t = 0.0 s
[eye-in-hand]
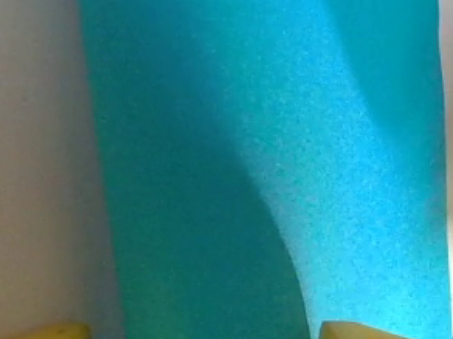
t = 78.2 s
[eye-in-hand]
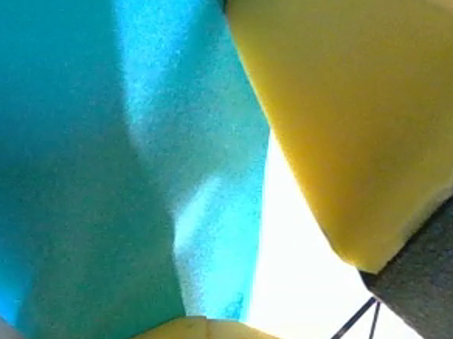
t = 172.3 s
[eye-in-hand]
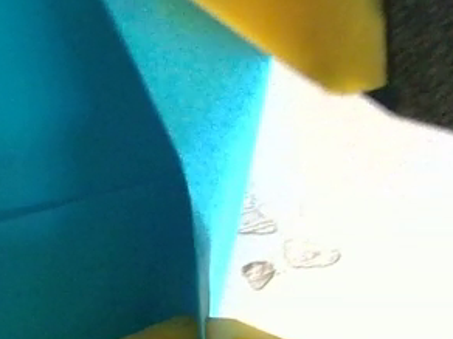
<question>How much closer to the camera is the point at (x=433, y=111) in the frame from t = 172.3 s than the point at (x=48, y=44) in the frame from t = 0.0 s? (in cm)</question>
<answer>3.1</answer>
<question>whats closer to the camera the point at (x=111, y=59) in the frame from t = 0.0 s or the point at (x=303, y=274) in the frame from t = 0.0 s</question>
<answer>point at (x=111, y=59) in the frame from t = 0.0 s</answer>
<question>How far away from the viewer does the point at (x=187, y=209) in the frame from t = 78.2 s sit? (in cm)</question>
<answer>8.7</answer>
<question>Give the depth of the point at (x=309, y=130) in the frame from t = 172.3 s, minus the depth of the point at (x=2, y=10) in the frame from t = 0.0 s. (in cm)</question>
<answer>3.1</answer>
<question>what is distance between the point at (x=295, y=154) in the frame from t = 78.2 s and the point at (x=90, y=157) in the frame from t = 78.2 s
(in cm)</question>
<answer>2.4</answer>
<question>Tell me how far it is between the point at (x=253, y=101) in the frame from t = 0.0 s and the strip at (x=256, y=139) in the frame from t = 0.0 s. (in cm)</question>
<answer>0.6</answer>
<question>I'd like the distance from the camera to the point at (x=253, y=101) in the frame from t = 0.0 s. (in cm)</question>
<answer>9.9</answer>
